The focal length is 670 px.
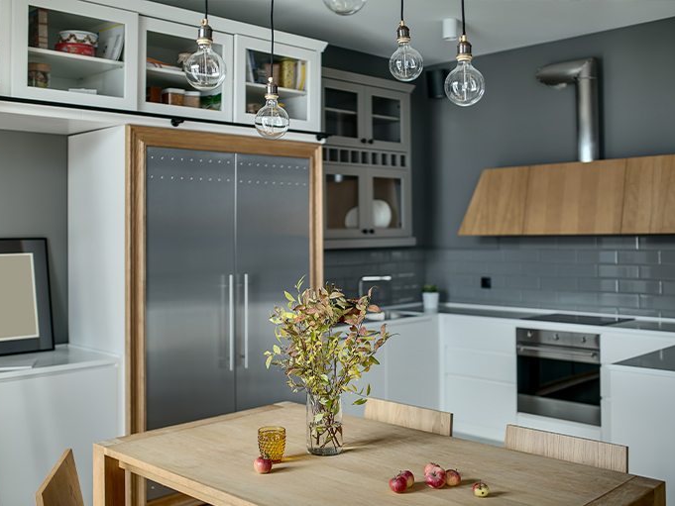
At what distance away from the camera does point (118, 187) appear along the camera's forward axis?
3429mm

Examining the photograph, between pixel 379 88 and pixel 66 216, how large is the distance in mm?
2505

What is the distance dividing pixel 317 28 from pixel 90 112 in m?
1.86

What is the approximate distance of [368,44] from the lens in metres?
4.97

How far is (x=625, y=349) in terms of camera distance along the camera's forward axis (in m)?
4.08

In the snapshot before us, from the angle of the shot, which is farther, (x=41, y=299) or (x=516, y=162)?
(x=516, y=162)

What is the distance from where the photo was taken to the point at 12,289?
11.7ft

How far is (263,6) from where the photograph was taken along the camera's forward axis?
4069mm

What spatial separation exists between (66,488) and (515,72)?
439 cm

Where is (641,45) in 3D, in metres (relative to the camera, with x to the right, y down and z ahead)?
(2.07, -1.42, 4.53)

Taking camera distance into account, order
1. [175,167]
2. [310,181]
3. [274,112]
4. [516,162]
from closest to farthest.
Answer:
[274,112] → [175,167] → [310,181] → [516,162]

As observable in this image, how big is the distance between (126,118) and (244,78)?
75 cm

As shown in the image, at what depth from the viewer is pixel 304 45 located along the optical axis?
13.6ft

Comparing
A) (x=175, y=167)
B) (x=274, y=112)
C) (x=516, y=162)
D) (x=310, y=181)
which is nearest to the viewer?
(x=274, y=112)

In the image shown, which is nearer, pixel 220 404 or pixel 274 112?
pixel 274 112

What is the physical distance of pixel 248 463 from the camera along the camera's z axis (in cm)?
205

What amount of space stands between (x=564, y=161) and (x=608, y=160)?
500 mm

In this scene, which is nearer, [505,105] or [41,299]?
[41,299]

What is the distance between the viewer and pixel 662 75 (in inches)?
175

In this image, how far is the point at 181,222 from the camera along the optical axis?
3.58m

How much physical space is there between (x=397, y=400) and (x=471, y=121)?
234cm

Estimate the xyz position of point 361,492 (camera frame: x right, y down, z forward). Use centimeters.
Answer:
(6, 64, 180)

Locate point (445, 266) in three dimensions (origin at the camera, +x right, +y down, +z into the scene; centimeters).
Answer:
(92, 12, 570)
